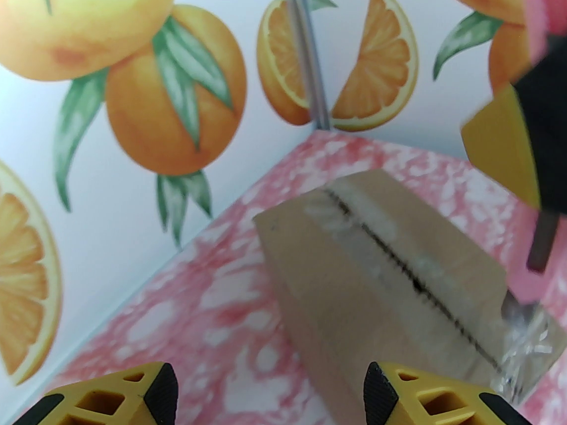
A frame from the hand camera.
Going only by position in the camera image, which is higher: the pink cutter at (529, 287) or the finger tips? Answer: The pink cutter at (529, 287).
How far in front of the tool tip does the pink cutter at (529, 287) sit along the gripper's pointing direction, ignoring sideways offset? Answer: 0.010 m forward.
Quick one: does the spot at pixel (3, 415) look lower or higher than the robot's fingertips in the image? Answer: Lower.
